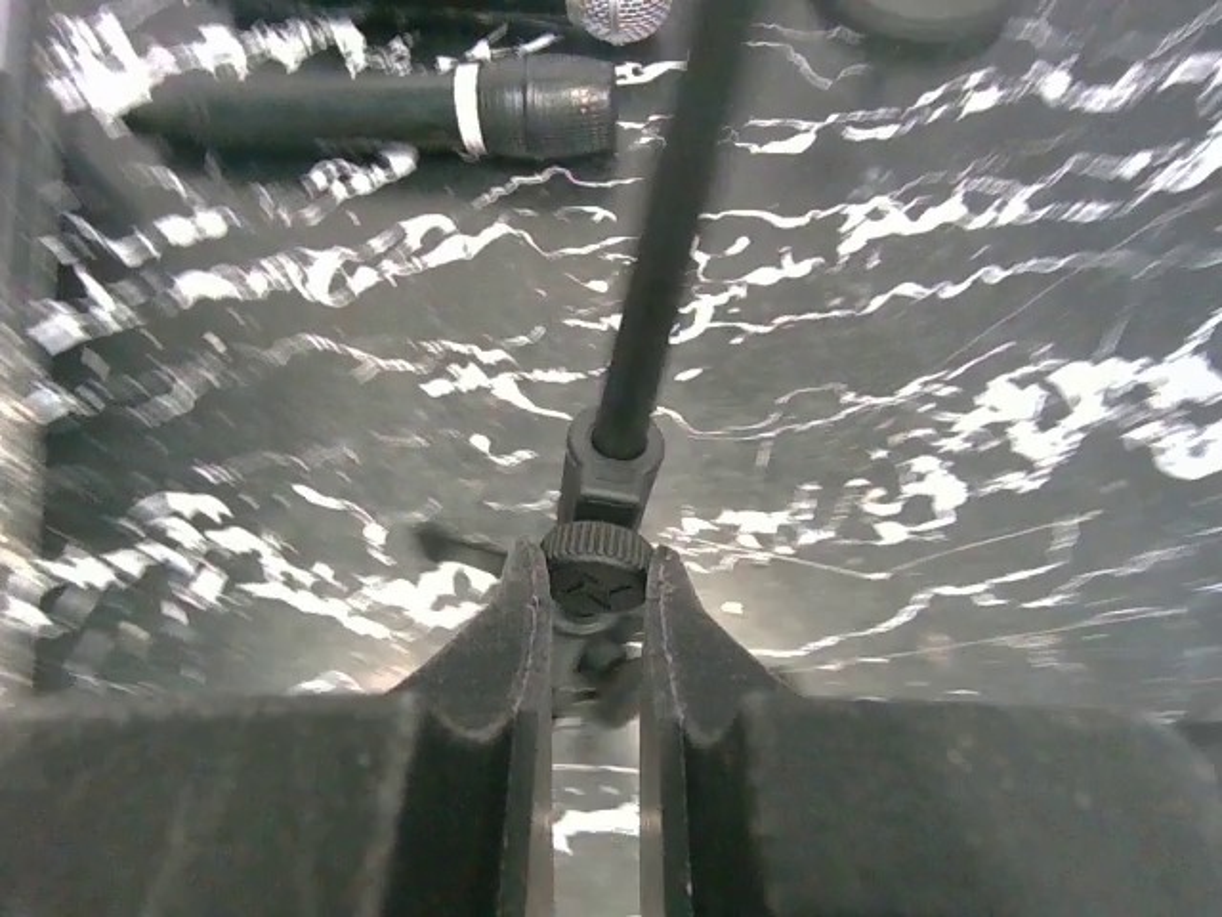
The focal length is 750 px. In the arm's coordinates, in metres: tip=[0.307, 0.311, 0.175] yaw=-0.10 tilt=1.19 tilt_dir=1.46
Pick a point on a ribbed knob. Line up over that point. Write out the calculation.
Ribbed knob: at (596, 570)
Going straight down, the gripper lands at: (604, 565)
Offset right in the picture ≈ -0.002 m
Offset up in the picture ≈ -0.004 m
Picture right, in the arm's axes = (cos(yaw), sin(yaw)) = (cos(-0.10), sin(-0.10)) = (0.995, -0.100)
Picture up, in the arm's axes = (-sin(yaw), cos(yaw)) = (0.100, 0.995)
Move = offset right × picture right + offset up × picture up = -0.002 × (0.995, -0.100) + (-0.004) × (0.100, 0.995) = (-0.002, -0.004) m
Target = tip + move = (0.307, 0.311) + (-0.002, -0.004) = (0.305, 0.307) m
Length of the move = √((-0.002)² + (-0.004)²) = 0.004 m
Lined up already (within 0.02 m)? 0.004 < 0.02, so yes
